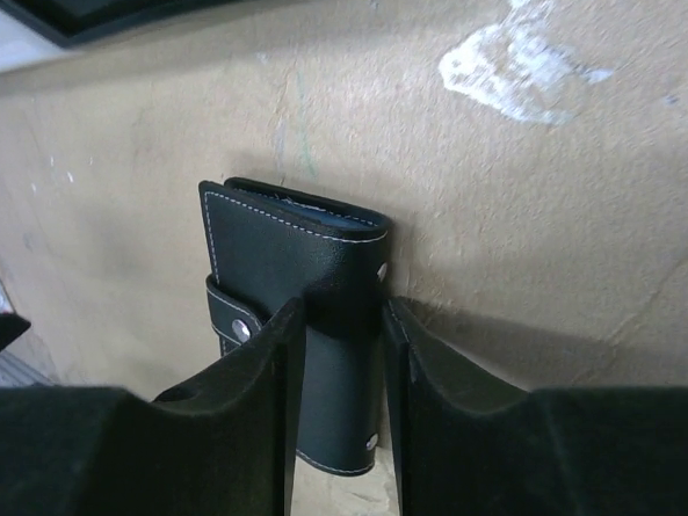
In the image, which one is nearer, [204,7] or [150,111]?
[204,7]

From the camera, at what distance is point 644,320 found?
104 millimetres

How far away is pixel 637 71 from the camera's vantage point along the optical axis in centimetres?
8.8

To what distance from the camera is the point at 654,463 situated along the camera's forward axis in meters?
0.031

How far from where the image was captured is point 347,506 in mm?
220

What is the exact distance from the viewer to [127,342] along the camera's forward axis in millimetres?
325

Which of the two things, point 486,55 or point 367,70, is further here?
point 367,70

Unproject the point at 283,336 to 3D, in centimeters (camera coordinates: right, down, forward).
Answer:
(-1.4, 1.9, 10.7)

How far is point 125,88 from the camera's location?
20.3 cm

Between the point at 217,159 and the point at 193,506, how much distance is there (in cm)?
15.3

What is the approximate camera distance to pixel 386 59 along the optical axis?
0.120 m

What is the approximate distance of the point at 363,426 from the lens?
0.537ft

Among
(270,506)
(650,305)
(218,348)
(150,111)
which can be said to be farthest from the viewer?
(218,348)

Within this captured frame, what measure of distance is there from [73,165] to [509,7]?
0.852ft

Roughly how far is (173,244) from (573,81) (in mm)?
191

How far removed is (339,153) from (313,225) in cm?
2.6

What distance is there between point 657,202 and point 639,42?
0.032 meters

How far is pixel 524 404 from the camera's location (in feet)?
0.116

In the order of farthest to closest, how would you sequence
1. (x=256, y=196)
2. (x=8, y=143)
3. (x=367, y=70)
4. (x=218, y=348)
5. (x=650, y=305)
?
1. (x=8, y=143)
2. (x=218, y=348)
3. (x=256, y=196)
4. (x=367, y=70)
5. (x=650, y=305)

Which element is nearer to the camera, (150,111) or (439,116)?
(439,116)

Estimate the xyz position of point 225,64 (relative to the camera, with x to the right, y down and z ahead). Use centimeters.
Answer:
(-4.1, -6.8, 15.8)

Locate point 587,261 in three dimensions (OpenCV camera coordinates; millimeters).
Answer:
(58, 1, 107)

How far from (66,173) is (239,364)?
0.828 feet
